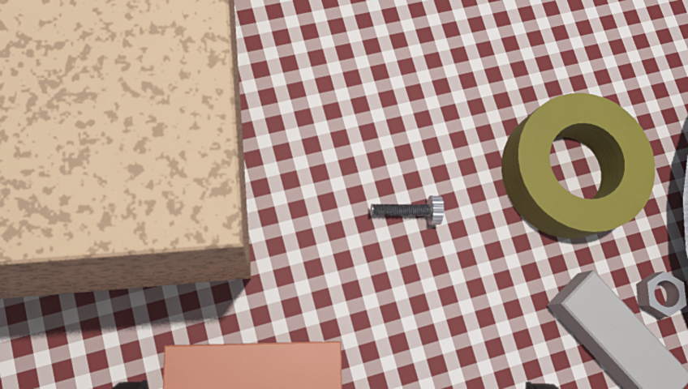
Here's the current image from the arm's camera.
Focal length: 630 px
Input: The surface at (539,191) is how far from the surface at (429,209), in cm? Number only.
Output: 4
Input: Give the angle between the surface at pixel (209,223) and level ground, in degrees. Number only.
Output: 0
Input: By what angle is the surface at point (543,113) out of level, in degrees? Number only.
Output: 0
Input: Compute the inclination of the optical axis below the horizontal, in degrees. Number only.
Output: 76
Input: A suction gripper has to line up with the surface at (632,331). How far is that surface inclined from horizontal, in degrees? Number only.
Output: 0
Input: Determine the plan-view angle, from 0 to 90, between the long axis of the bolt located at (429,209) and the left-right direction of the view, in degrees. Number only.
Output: 1
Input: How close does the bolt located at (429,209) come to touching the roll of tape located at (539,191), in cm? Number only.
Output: 3
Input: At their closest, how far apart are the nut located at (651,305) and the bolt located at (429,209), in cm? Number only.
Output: 9
